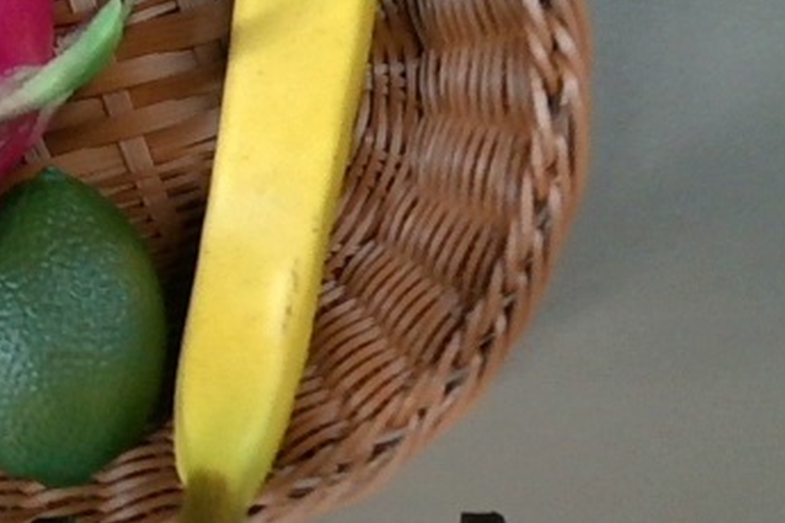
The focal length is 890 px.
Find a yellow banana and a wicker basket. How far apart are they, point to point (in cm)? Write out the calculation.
Yellow banana: pixel (277, 145), depth ≈ 22.6 cm
Wicker basket: pixel (496, 167), depth ≈ 23.4 cm
Offset across the image ≈ 5.8 cm
Depth offset = 23.4 − 22.6 = 0.8 cm
Total distance = √(offset across the image² + depth offset²) = √(5.8² + 0.8²) = 5.9 cm
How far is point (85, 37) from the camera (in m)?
0.163
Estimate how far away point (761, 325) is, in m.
0.310
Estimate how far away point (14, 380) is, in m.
0.224
